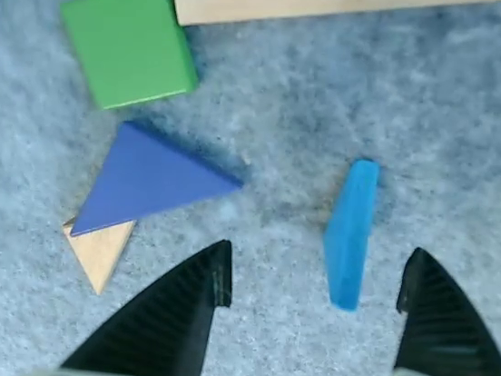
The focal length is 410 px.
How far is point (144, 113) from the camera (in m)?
0.145
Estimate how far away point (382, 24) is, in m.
0.120
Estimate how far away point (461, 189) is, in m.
0.134
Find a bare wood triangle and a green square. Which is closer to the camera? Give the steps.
Bare wood triangle: pixel (99, 250), depth: about 16.4 cm
Green square: pixel (128, 40), depth: about 12.7 cm
Comparison: 12.7 < 16.4
Closer: green square
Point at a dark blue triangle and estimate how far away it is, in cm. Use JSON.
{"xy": [150, 178], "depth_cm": 14.3}
